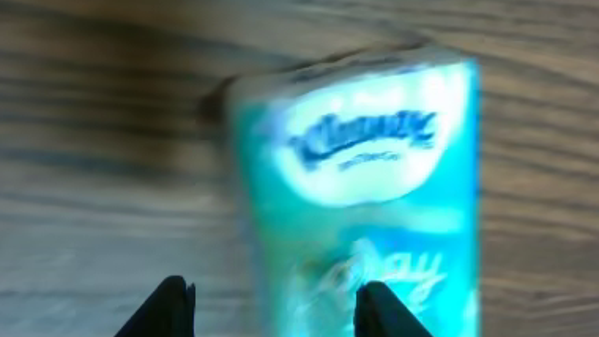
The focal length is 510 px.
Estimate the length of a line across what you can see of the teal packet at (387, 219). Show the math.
Actual span ~ 4.9 cm
Endpoints: (256, 244), (476, 203)
Span in the image = sqrt((476 - 256)**2 + (244 - 203)**2) = 224 px
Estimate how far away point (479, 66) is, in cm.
13.4
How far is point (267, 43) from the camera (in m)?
0.12
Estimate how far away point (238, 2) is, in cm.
11.5
